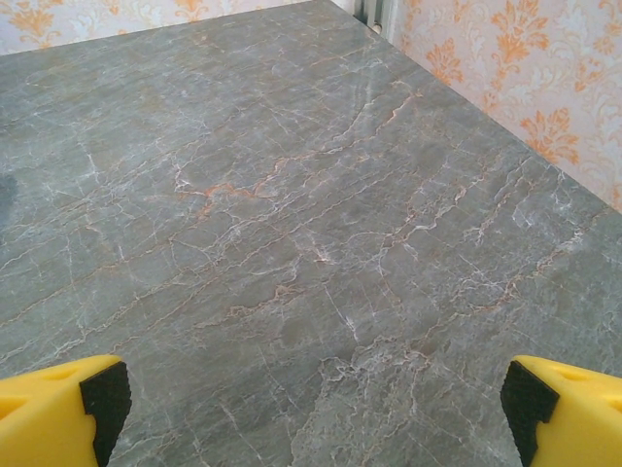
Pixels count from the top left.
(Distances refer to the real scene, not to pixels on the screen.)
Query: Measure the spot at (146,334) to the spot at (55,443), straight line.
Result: Looks like 10.5 cm.
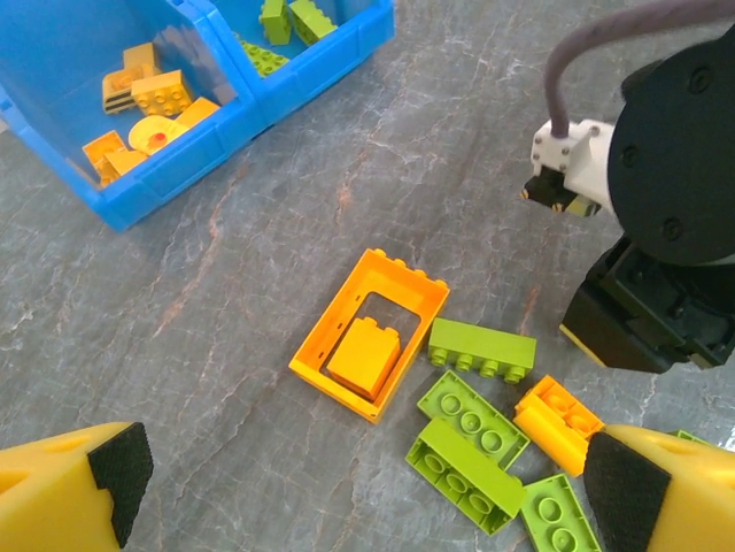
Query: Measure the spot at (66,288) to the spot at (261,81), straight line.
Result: Looks like 23.4 cm.
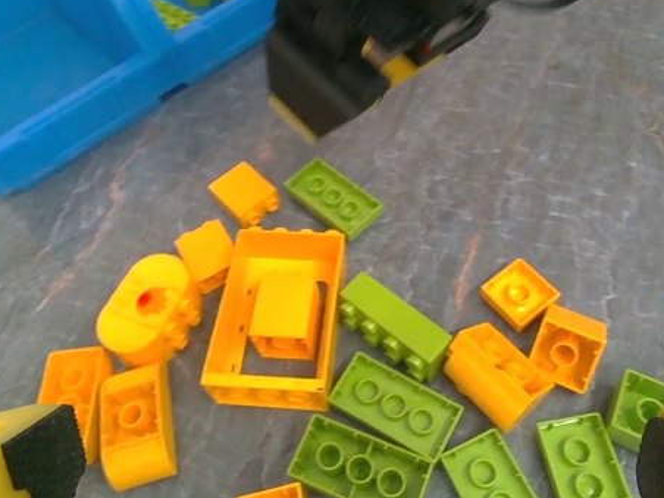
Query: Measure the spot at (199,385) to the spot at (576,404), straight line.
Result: Looks like 20.8 cm.
